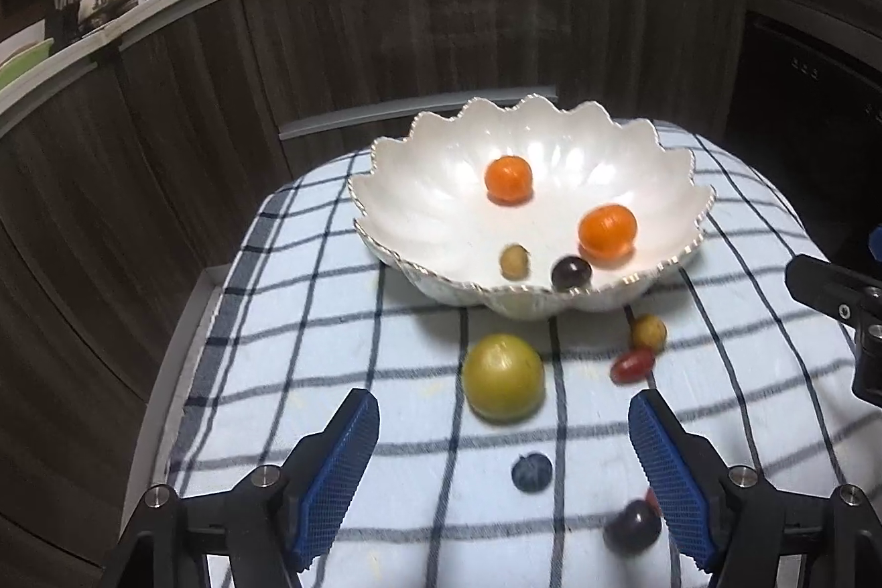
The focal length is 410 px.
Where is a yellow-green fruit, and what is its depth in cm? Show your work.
Pixel: (502, 367)
Endpoints: (503, 334), (503, 422)
Size in pixels = 422 - 334 = 88 px
Physical size ≈ 5.0 cm
Depth = focal length · physical size / size in pixels = 410 · 5.0 / 88 = 23.3 cm
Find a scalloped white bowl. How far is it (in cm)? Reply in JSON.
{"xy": [427, 219], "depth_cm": 35.9}
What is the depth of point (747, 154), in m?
0.747
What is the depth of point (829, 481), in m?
0.174
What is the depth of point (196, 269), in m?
0.913
